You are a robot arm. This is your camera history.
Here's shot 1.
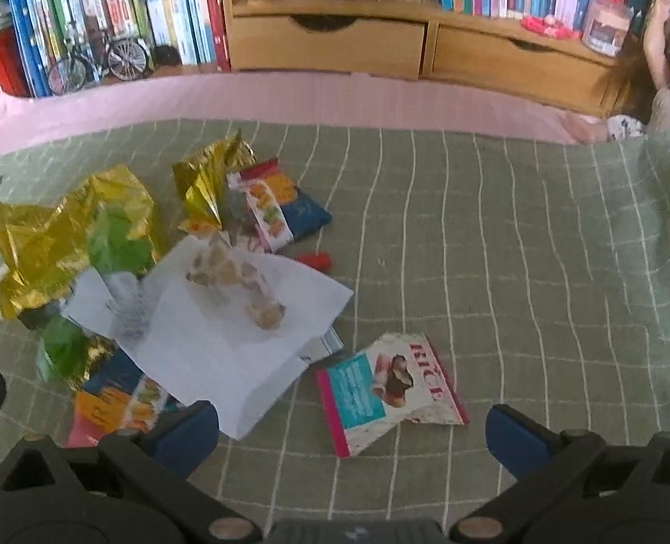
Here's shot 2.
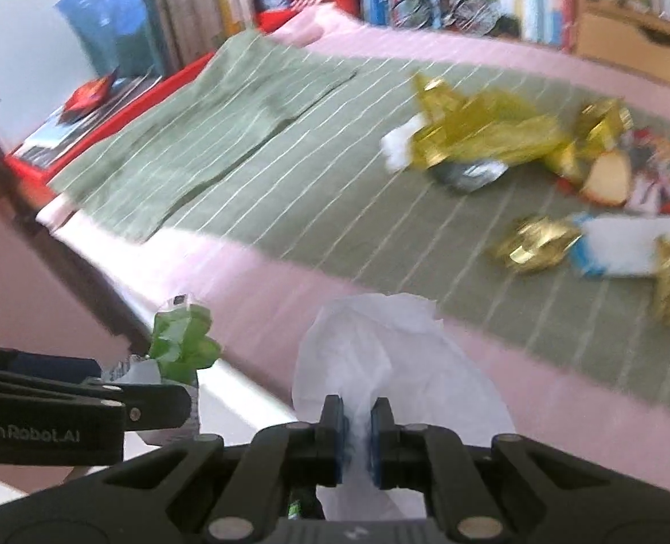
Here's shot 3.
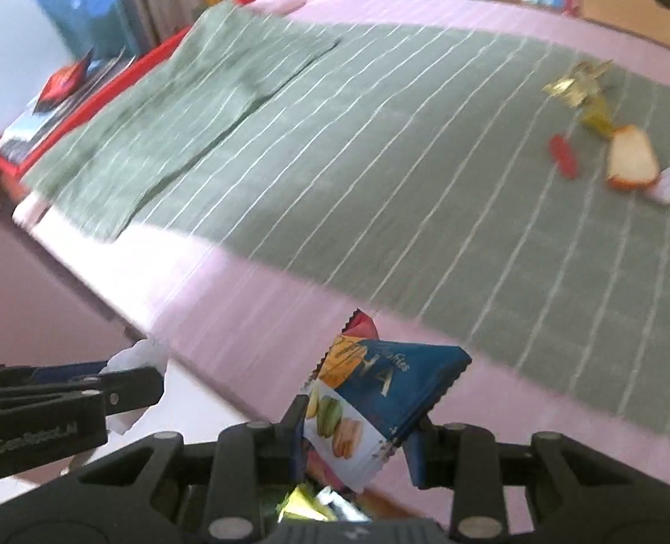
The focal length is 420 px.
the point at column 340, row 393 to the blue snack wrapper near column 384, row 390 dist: 1.4 centimetres
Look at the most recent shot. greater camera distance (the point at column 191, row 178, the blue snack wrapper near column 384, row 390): The point at column 191, row 178
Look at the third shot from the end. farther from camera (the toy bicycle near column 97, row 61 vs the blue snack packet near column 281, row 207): The toy bicycle
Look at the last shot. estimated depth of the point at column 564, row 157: 26.9 centimetres
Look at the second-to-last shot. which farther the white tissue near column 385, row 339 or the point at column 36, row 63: The point at column 36, row 63
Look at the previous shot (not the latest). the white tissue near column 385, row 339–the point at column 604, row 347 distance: 15.1 centimetres
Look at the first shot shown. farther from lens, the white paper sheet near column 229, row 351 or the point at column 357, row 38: The point at column 357, row 38
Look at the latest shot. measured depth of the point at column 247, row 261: 28.0 centimetres
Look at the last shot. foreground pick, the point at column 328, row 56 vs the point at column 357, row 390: The point at column 357, row 390
